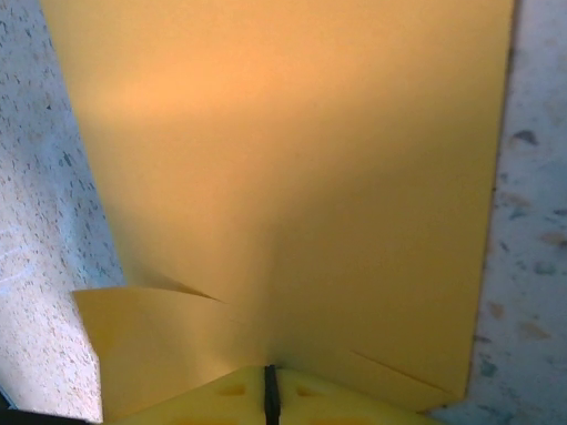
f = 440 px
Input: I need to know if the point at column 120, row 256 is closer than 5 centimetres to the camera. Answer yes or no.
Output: no
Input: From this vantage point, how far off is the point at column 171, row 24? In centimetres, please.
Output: 8.1 centimetres
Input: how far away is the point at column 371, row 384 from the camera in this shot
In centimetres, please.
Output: 7.4 centimetres
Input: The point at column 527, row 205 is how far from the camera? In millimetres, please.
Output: 50 millimetres
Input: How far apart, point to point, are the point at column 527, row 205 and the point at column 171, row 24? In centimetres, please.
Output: 6.7 centimetres
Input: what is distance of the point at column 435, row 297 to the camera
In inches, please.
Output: 2.4 inches
